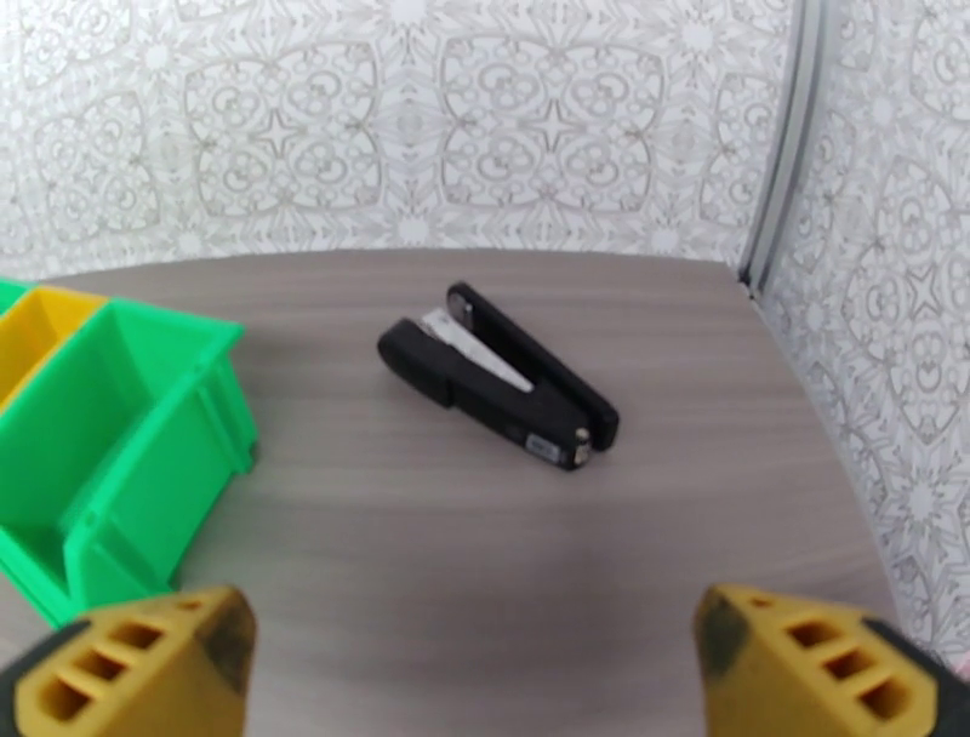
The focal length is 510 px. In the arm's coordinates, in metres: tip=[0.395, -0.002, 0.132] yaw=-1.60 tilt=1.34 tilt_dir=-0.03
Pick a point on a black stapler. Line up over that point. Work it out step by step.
Black stapler: at (497, 376)
Spot straight below the gripper: (489, 721)
Error right in the image ≈ 0.007 m
Error up in the image ≈ 0.177 m
Image right, in the arm's axes = (cos(yaw), sin(yaw)) = (cos(-1.60), sin(-1.60)) = (-0.029, -1.000)
Image up, in the arm's axes = (-sin(yaw), cos(yaw)) = (1.000, -0.029)
Move = error right × image right + error up × image up = 0.007 × (-0.029, -1.000) + 0.177 × (1.000, -0.029) = (0.177, -0.012) m
Target = tip + move = (0.395, -0.002) + (0.177, -0.012) = (0.572, -0.014) m
Length of the move = √(0.177² + (-0.012)²) = 0.177 m
Lined up before the move (within 0.02 m)? 0.177 ≥ 0.02, so no
